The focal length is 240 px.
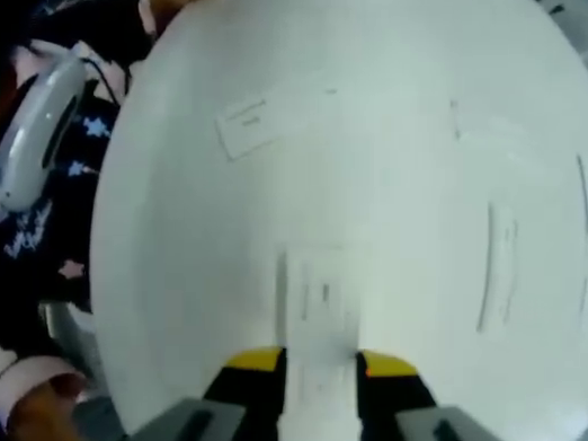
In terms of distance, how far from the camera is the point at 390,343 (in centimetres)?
12.4

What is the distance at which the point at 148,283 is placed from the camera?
13.4 cm

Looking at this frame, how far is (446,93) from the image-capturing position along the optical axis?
0.145m

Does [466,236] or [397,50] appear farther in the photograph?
[397,50]

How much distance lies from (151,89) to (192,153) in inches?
3.56

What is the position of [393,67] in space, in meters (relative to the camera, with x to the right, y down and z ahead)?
(0.075, -0.125, 0.149)

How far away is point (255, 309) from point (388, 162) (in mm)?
121

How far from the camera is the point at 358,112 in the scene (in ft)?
0.472

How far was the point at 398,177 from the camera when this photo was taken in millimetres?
137

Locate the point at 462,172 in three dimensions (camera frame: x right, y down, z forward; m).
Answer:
(0.119, -0.037, 0.136)

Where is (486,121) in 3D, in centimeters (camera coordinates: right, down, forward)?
(16.1, -9.1, 14.1)

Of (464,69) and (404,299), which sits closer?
(404,299)

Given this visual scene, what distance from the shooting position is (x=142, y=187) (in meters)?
0.143

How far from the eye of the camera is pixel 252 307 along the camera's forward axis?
130 mm

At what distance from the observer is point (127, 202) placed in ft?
0.466

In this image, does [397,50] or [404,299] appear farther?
[397,50]

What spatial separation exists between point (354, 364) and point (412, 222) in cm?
9.0

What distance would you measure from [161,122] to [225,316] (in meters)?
0.146

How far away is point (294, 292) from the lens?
10.5 cm

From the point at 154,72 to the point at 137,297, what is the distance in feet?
0.620

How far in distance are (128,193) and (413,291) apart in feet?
0.676
